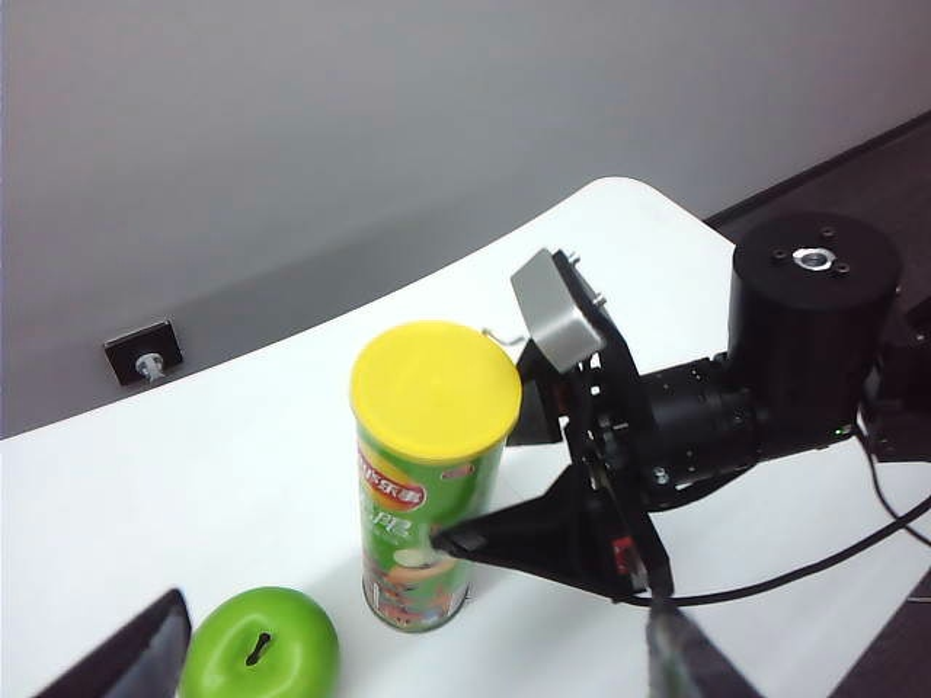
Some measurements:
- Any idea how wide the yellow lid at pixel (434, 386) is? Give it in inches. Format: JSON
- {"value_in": 2.7}
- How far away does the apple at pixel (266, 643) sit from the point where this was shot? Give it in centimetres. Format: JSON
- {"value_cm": 34.1}
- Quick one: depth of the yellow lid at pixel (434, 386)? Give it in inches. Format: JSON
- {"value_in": 10.5}
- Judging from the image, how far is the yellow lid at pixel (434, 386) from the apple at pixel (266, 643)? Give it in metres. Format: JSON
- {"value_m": 0.179}
